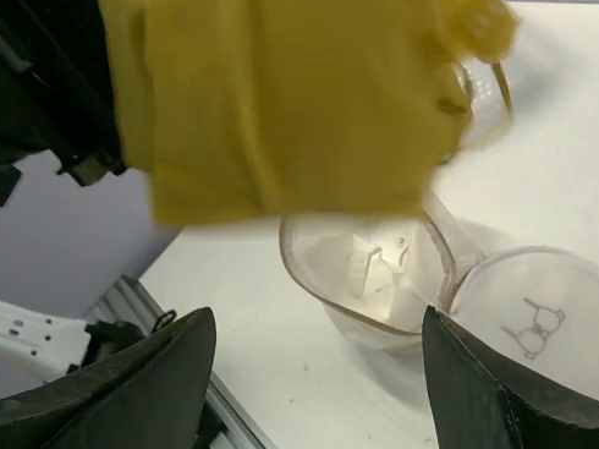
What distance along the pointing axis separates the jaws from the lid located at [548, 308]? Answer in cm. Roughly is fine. The axial distance from the jaws to the lid located at [548, 308] is 17 cm.
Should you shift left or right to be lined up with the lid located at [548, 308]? In the photo, the lid located at [548, 308] is found to the right of the gripper.
